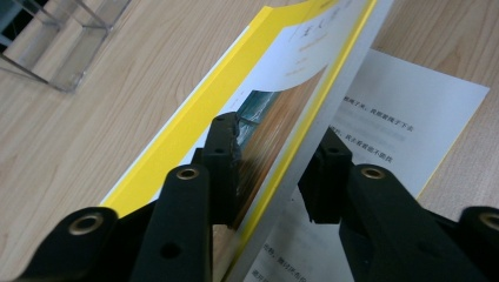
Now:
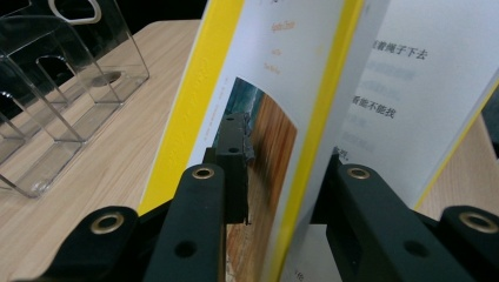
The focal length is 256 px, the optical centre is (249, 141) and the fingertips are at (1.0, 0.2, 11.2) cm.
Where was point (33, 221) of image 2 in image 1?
[71, 116]
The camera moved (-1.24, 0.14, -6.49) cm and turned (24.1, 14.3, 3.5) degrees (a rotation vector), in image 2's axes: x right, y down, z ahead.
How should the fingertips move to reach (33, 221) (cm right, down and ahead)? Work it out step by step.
Same point in image 1: (71, 116)
Lens distortion: small
With the camera's turn undone = (71, 116) rotated by (-24.1, -14.3, -3.5) degrees = (-63, 253)
Parallax in x = -63 − 33 = -96 px
Pixels from centre = -63 − 249 = -312 px
Depth = (focal length × move right − pixels from centre × move ahead) ÷ parallax = (256 × (-1.24) − (-312) × (-6.49)) ÷ (-96) = (-317.44 − 2024.88) ÷ (-96) = -2342.32 ÷ (-96) = 24.4 cm
Right of the camera ≈ -20.8 cm
Down from the camera ≈ 7.7 cm
Offset = (right, down, depth) − fingertips = (-20.8, 7.7, 24.4) − (1.0, 0.2, 11.2) = (-21.8, 7.5, 13.2) cm
Between the fingers? no
